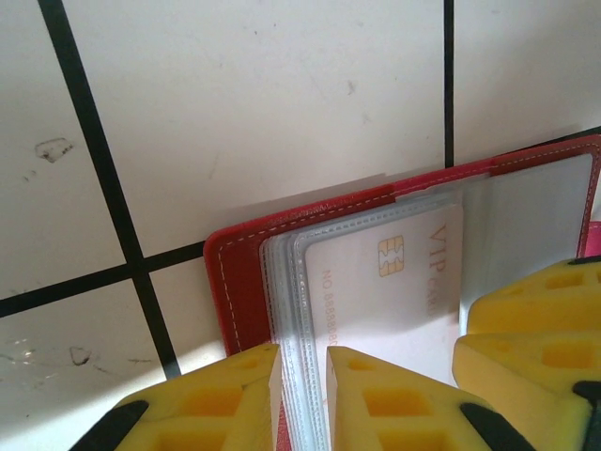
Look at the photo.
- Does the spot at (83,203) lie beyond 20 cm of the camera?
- no
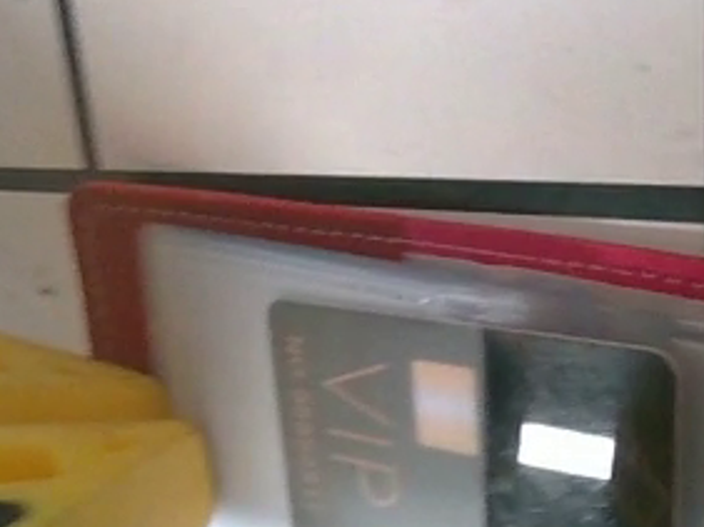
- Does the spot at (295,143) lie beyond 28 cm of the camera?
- no
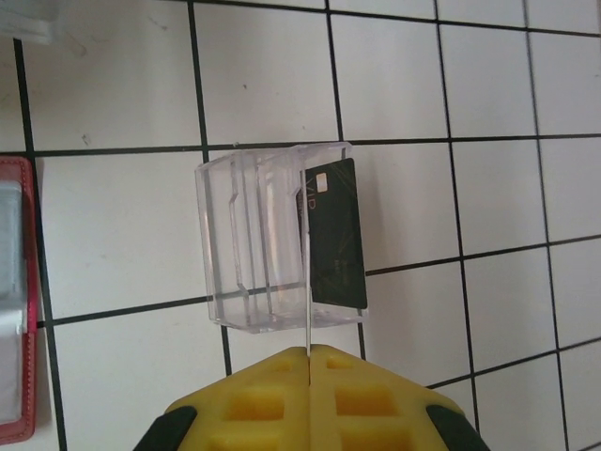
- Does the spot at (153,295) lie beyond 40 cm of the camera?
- no
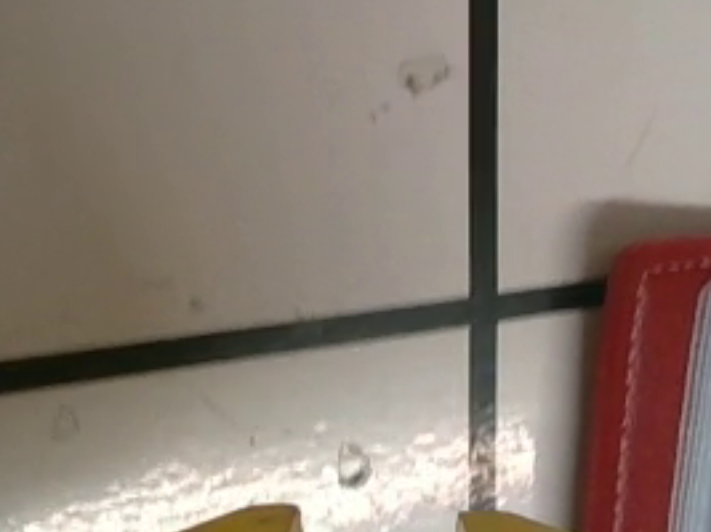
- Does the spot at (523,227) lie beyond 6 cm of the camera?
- yes
